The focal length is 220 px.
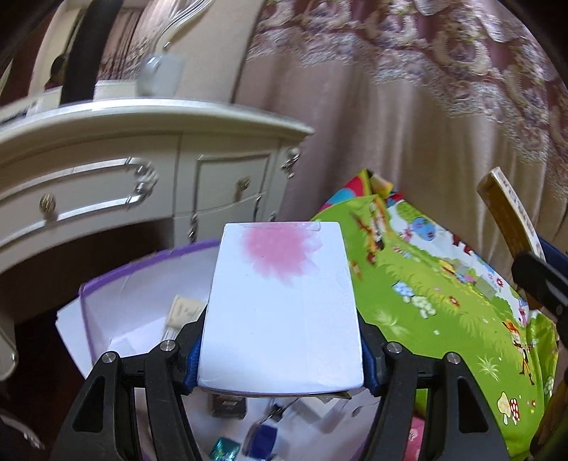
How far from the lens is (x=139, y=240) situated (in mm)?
385

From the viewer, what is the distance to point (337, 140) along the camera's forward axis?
66.8cm

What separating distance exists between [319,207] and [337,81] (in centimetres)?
48.7

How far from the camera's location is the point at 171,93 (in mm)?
288

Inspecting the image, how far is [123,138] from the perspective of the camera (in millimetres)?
219

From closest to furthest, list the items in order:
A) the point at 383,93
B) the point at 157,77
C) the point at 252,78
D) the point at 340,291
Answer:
the point at 340,291 < the point at 157,77 < the point at 383,93 < the point at 252,78

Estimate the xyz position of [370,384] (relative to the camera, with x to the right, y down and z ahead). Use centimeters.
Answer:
(3.3, 5.1, 6.3)

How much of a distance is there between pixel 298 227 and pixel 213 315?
0.06 metres

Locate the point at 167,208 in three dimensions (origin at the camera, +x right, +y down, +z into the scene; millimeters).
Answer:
(-196, -63, 341)

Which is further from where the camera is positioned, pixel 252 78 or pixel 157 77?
pixel 252 78

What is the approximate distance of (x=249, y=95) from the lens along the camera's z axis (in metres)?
0.70

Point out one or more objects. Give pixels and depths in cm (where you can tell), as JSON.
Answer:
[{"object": "green cartoon play mat", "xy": [444, 301], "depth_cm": 34.6}, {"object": "narrow box", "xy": [508, 216]}]

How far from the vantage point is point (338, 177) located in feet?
2.33

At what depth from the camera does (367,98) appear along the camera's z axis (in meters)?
0.53

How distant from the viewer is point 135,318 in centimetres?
25.3

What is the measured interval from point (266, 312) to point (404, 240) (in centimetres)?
61.4

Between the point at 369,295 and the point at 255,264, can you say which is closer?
the point at 255,264

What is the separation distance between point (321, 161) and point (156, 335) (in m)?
0.71
